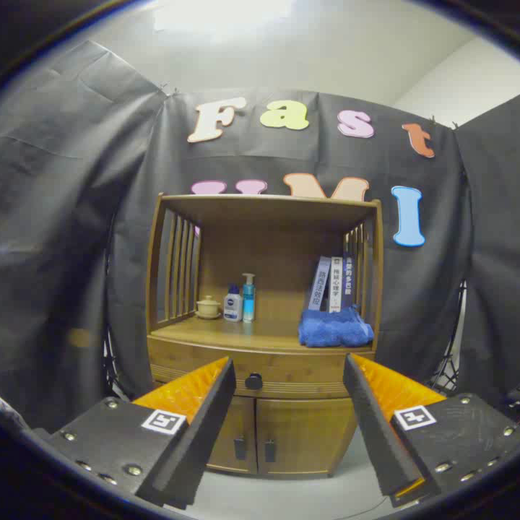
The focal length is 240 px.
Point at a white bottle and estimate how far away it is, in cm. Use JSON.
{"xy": [232, 300], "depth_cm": 77.2}
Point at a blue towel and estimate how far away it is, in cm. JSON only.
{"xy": [328, 329], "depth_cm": 51.2}
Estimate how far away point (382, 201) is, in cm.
93.1
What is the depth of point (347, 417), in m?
0.494
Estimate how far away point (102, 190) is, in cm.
61.6
